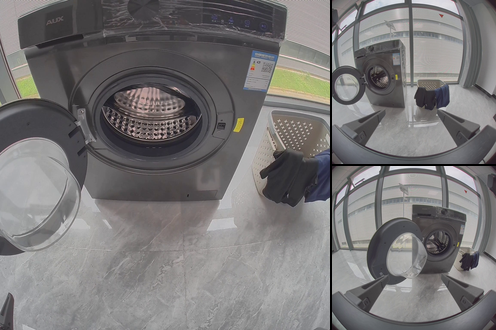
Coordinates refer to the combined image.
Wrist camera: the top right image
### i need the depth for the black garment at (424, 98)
612 millimetres.

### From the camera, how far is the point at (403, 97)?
656 millimetres.

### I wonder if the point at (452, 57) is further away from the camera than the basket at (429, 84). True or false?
True.

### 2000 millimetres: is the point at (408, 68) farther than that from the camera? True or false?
False.

